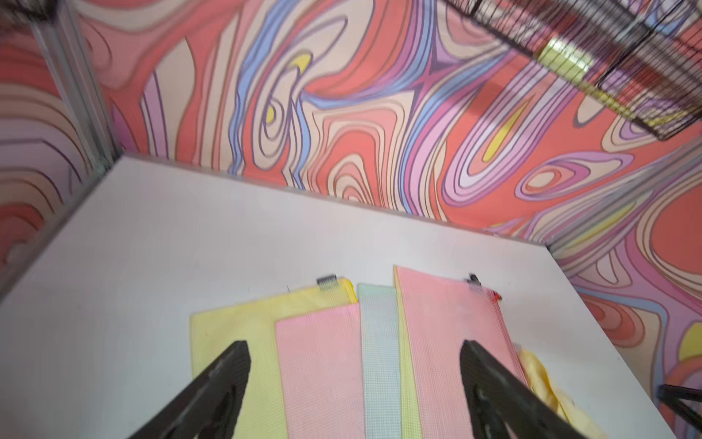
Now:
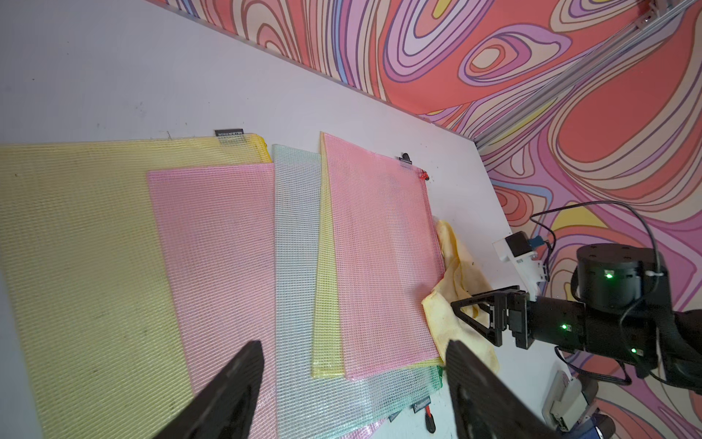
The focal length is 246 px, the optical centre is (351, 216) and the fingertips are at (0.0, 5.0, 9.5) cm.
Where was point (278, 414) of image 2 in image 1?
out of view
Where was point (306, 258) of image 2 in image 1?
[390, 398]
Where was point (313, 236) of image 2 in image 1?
[395, 373]
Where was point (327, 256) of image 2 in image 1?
[408, 396]
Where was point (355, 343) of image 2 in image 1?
out of view
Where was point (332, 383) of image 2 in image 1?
out of view
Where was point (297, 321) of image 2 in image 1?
out of view
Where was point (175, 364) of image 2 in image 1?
out of view
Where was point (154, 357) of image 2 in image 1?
out of view
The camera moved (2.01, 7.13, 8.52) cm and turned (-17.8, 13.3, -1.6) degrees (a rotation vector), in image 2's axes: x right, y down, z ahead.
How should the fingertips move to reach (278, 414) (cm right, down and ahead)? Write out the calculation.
Match in image 1: out of view, so can't triangulate
Estimated depth ~ 23.8 cm
Right of the camera ~ -7.1 cm
Down from the camera ~ 18.0 cm
Offset = (right, down, depth) - fingertips = (-7.1, 18.0, 23.8) - (0.0, 5.0, 9.5) = (-7.1, 13.0, 14.3) cm
Between the fingers? no
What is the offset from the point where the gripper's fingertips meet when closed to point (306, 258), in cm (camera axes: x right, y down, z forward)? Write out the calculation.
Match in image 1: (390, 398)
Lens distortion: small, but non-square pixels can throw off triangulation
Estimated depth ~ 31.5 cm
Right of the camera ~ -5.7 cm
Down from the camera ~ 5.0 cm
Offset = (right, down, depth) - fingertips = (-5.7, 5.0, 31.5) - (0.0, 5.0, 9.5) = (-5.7, 0.0, 22.0) cm
Between the fingers? no
